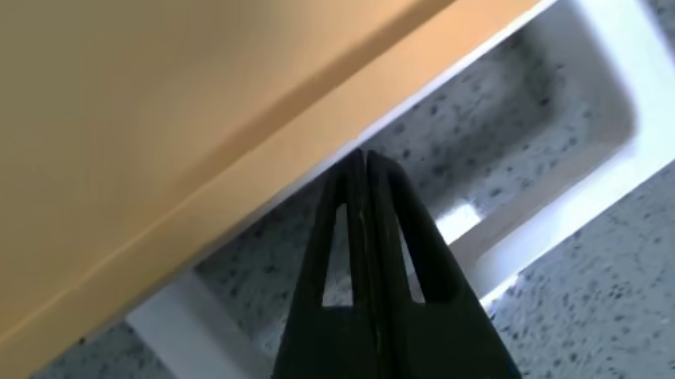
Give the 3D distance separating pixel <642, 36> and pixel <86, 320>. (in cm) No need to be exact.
13cm.
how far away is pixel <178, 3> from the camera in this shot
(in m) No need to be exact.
0.07m.
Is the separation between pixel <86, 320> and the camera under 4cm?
Nope.
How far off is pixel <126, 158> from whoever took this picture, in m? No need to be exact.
0.07m.
